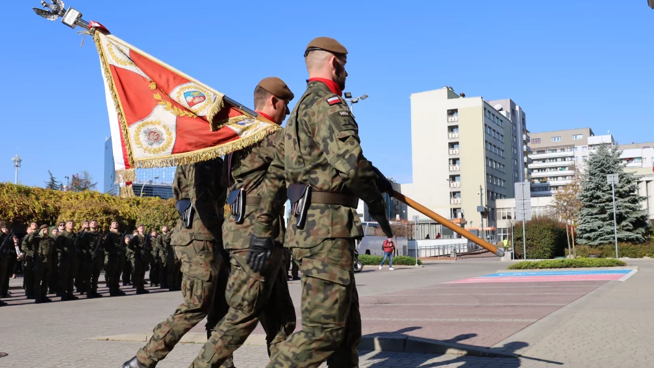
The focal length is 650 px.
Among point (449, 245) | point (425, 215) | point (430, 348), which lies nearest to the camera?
point (425, 215)

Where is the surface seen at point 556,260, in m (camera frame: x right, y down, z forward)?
(9.45, 3.15, 26.56)

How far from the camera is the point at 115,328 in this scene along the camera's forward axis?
9.54m

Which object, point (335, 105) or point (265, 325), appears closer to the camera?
point (335, 105)

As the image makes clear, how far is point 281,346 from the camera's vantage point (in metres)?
3.40

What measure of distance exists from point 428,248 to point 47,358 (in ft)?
174

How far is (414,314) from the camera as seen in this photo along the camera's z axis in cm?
1030

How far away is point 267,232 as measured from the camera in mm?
4305

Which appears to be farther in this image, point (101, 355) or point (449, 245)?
point (449, 245)

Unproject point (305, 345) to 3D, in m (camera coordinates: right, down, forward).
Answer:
(-0.11, 0.83, 3.37)

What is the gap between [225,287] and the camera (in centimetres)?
512

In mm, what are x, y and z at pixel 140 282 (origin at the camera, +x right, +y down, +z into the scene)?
(-5229, 2755, 18543)

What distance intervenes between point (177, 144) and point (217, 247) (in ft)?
2.79

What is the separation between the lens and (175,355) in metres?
6.74

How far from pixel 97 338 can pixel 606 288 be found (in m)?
10.8

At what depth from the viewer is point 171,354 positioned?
6.82 meters

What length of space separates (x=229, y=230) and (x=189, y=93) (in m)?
1.36

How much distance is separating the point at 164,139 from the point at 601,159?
1742 inches

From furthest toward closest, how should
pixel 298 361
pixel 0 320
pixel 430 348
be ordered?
pixel 0 320, pixel 430 348, pixel 298 361

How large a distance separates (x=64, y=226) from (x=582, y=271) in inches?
677

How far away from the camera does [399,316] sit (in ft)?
33.0

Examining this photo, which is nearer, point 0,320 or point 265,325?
point 265,325

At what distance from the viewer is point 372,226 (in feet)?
165
